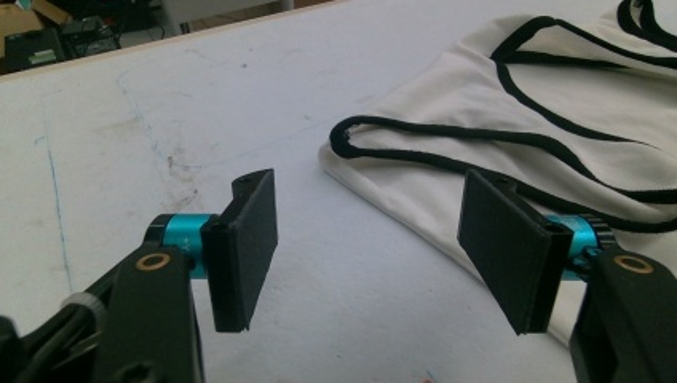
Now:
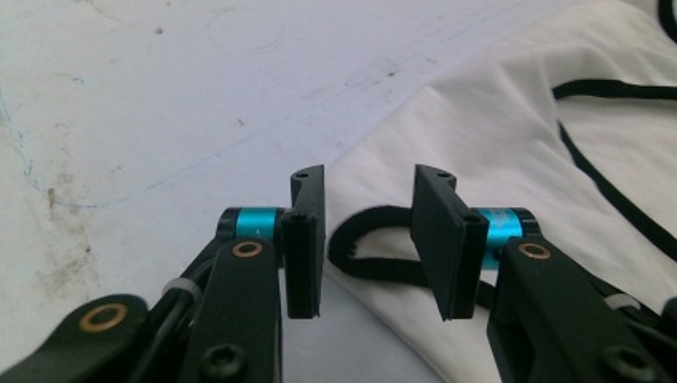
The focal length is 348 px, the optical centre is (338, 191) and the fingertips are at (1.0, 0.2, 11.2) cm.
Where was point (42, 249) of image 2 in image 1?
[164, 190]
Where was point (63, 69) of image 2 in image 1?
[177, 89]
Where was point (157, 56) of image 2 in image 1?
[243, 80]
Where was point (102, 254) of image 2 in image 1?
[206, 194]
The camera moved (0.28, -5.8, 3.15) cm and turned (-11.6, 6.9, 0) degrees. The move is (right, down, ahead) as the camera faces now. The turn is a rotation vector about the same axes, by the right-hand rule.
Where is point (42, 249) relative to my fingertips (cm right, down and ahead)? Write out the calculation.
Same point in image 1: (164, 190)
Lens distortion: small
Corrected for the turn = (164, 190) rotated by (11.6, -6.9, 0) degrees = (103, 116)
Shift in y = 116 - 249 = -133 px
Pixels from centre = 116 - 191 = -75 px
Depth = (focal length * move down - pixels from centre * move ahead) / shift = (348 * (-5.8) - (-75) * 3.15) / (-133) = (-2018.4 - (-236.25)) / (-133) = -1782.15 / (-133) = 13.4 cm
Right of the camera: about -11.6 cm
Down from the camera: about 2.3 cm
Offset = (right, down, depth) - fingertips = (-11.6, 2.3, 13.4) - (1.0, 0.2, 11.2) = (-12.6, 2.1, 2.2) cm
Is that point where the fingertips would close? no
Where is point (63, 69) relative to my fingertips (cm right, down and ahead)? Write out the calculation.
Same point in image 1: (177, 89)
Lens distortion: small
Corrected for the turn = (177, 89) rotated by (11.6, -6.9, 0) degrees = (105, -4)
Shift in y = -4 - 69 = -73 px
Pixels from centre = -4 - 191 = -195 px
Depth = (focal length * move down - pixels from centre * move ahead) / shift = (348 * (-5.8) - (-195) * 3.15) / (-73) = (-2018.4 - (-614.25)) / (-73) = -1404.15 / (-73) = 19.2 cm
Right of the camera: about -15.4 cm
Down from the camera: about -6.9 cm
Offset = (right, down, depth) - fingertips = (-15.4, -6.9, 19.2) - (1.0, 0.2, 11.2) = (-16.4, -7.1, 8.0) cm
Is that point where the fingertips would close? no
